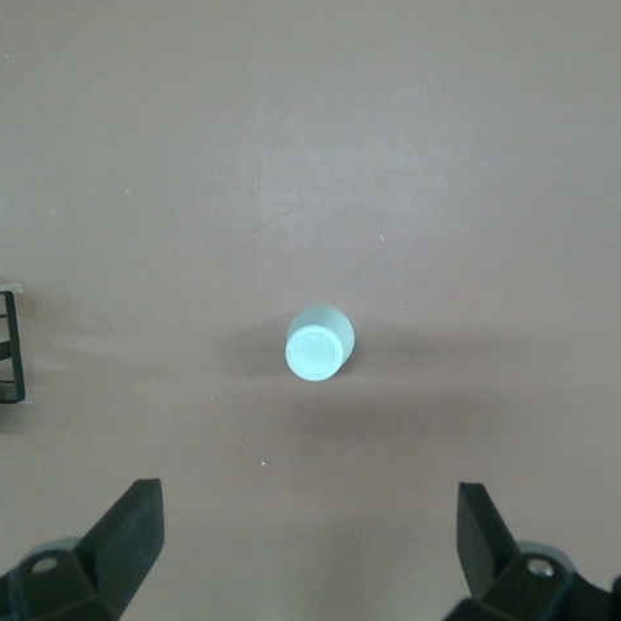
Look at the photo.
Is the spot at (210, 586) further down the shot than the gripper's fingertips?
yes
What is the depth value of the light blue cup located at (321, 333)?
0.485 meters
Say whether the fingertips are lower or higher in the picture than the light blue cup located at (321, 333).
lower
